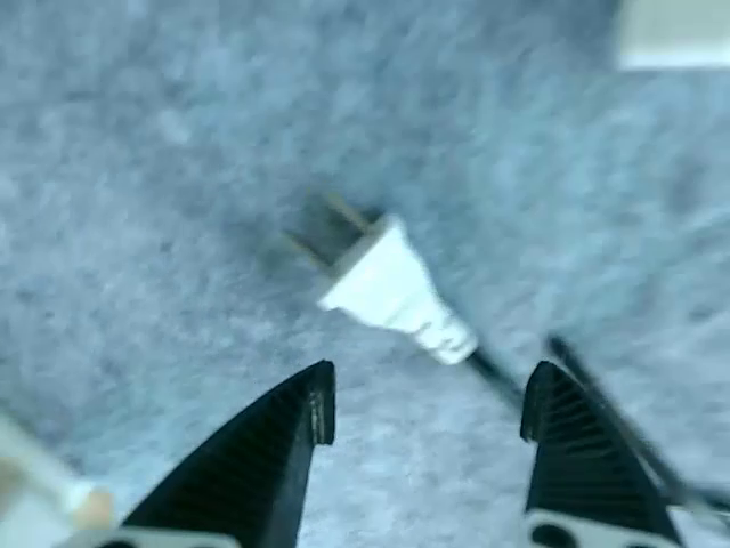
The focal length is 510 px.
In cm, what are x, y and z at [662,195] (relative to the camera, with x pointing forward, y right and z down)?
(11.1, 6.1, -1.7)

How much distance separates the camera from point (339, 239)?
0.380 ft

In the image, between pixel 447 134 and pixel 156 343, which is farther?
pixel 156 343

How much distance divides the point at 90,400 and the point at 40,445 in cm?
2.5

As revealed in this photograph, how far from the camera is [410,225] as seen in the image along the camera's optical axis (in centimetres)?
11.4

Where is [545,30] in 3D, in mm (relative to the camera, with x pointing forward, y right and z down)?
(97, 31, -46)

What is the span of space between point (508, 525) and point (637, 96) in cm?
12.4

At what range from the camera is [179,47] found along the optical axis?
0.098m

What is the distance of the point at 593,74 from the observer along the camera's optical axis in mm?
100

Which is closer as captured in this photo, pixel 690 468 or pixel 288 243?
pixel 288 243

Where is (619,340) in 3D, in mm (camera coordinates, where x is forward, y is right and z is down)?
(127, 60, 16)

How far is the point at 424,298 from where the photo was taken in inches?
4.63

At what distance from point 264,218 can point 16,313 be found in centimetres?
6.7

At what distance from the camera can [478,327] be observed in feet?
0.414

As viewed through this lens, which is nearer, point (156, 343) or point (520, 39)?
point (520, 39)

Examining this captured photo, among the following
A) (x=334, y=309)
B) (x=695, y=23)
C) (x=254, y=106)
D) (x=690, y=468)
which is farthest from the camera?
(x=690, y=468)

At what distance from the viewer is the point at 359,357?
0.130 meters

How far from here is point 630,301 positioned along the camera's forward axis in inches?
4.82

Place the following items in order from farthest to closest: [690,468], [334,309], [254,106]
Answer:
[690,468] > [334,309] > [254,106]

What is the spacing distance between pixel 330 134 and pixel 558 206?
0.169ft

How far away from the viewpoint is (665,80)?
3.94 inches

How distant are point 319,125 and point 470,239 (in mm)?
41

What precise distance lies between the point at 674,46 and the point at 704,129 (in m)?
0.029
